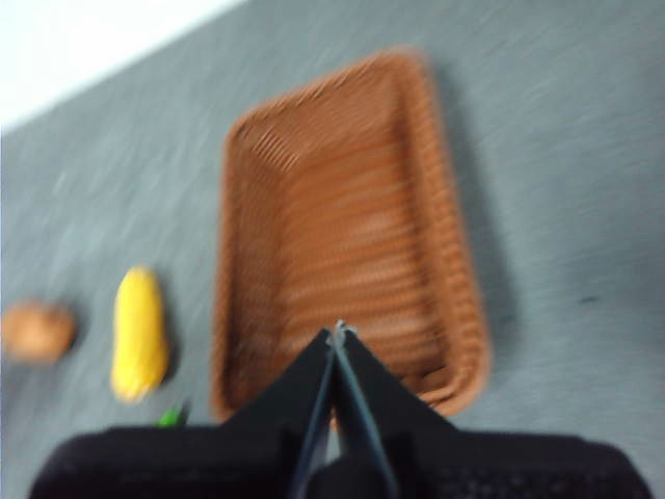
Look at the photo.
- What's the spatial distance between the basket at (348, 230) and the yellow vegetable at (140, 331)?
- That's roughly 215 mm.
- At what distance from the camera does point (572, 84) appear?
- Close to 382 mm.
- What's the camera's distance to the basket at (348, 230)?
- Somewhere near 396 mm.
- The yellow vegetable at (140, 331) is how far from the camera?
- Roughly 434 mm.
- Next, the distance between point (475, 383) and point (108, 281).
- roughly 434 mm
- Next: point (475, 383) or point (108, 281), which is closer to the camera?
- Going with point (475, 383).
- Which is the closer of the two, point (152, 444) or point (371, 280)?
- Going with point (152, 444).
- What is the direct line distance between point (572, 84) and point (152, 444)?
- Close to 418 mm.
